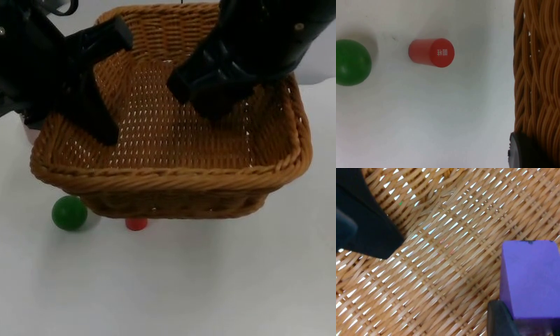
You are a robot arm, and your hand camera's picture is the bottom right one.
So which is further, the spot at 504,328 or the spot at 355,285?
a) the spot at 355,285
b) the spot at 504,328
a
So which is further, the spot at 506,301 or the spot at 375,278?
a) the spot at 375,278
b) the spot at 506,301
a
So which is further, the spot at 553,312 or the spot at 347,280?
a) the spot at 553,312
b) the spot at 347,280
b
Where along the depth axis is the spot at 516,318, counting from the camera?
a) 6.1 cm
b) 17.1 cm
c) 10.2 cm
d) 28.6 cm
c
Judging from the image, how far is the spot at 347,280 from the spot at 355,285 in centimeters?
0.7 cm
